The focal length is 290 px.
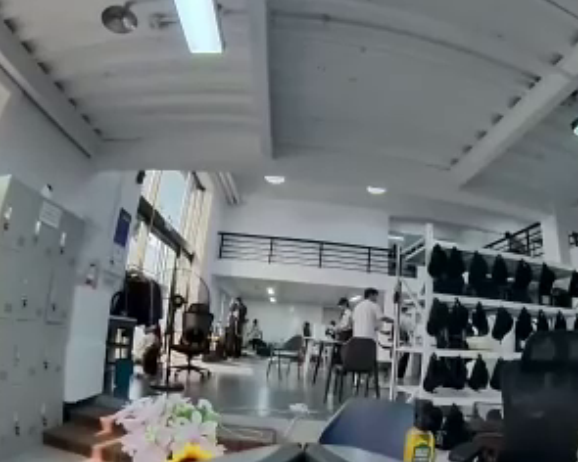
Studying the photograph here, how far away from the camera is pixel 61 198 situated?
2.546 metres

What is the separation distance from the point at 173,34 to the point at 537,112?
8.282ft

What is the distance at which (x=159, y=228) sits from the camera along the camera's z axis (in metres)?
4.477

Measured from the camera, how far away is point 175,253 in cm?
461.7

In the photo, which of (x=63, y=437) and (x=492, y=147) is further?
(x=492, y=147)

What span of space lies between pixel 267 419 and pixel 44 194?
2607mm

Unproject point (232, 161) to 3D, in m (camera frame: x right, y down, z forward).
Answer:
(-0.545, -0.682, 2.896)

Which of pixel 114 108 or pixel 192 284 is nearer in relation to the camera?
pixel 114 108

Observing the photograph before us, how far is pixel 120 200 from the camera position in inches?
140.56

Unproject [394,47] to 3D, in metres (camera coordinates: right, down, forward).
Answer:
(0.667, -1.224, 1.808)

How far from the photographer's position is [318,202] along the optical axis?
192.56 inches

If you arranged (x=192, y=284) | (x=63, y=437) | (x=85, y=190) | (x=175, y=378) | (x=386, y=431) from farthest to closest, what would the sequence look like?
(x=192, y=284)
(x=175, y=378)
(x=85, y=190)
(x=63, y=437)
(x=386, y=431)

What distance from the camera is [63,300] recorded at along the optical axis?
77.56 inches

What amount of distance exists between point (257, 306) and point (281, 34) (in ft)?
13.107

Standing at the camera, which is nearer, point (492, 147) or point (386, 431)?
point (386, 431)

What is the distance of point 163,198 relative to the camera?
4.555 metres

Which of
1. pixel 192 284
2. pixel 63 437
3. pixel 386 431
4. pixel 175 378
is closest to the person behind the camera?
pixel 386 431

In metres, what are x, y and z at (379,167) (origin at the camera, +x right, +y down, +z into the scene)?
(0.891, -0.656, 2.941)

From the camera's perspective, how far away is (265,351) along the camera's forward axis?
4584 mm

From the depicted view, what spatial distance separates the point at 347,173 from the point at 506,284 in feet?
5.854

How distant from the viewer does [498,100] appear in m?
1.978

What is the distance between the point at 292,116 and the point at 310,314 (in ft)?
10.972

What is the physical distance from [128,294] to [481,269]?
398.0cm
